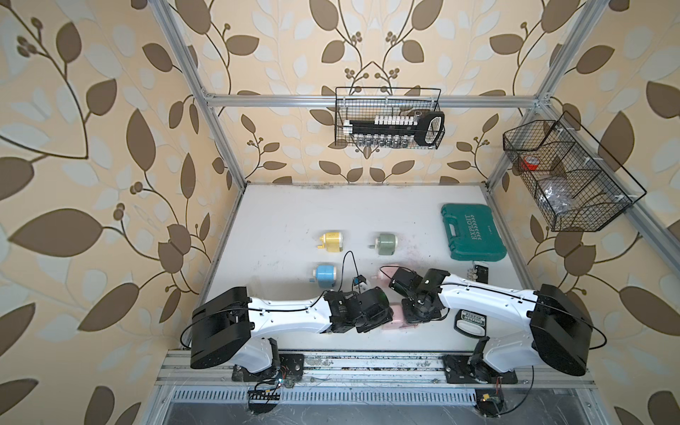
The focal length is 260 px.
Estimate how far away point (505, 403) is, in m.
0.705
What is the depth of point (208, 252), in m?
0.995
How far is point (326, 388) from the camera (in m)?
0.727
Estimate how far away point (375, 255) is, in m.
0.990
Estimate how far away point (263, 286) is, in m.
0.917
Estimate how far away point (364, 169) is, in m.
1.203
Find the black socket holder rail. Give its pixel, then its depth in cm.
(427, 126), 84.7 cm
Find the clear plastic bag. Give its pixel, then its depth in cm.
(550, 196), 71.5 cm
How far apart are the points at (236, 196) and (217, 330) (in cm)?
89.9
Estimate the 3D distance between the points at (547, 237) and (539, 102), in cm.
47.5
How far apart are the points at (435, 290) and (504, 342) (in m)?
0.199
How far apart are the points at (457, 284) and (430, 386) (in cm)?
37.1
